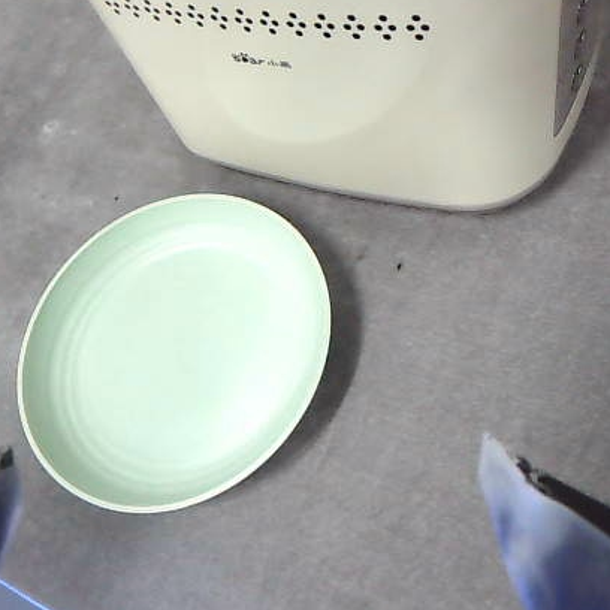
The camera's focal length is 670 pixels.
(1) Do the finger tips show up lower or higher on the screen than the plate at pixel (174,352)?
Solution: lower
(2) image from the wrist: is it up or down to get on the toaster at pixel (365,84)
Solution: up
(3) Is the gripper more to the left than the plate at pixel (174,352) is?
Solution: no
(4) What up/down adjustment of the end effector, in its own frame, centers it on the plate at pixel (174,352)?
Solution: 0.086 meters down
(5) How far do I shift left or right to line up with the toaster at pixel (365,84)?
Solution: 0.049 meters to the right
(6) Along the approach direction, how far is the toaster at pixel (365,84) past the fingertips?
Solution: approximately 0.210 meters
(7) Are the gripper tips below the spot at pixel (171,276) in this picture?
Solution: yes
